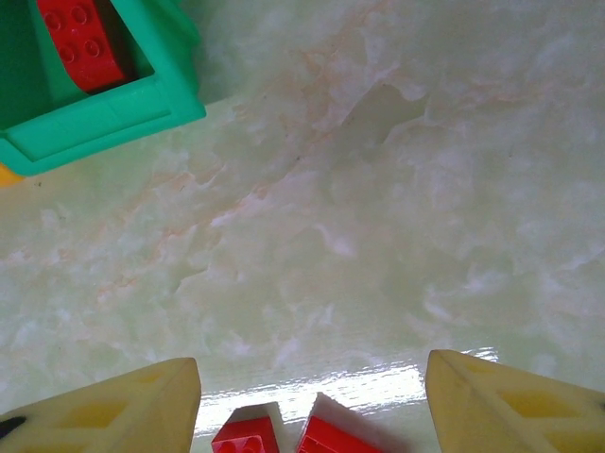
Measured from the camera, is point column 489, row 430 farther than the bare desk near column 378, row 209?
no
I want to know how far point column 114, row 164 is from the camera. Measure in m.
0.237 meters
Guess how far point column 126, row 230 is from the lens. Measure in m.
0.238 meters
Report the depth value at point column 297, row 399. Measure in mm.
220 millimeters
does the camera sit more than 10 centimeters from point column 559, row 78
yes
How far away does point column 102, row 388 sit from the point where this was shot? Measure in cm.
7.3 centimeters
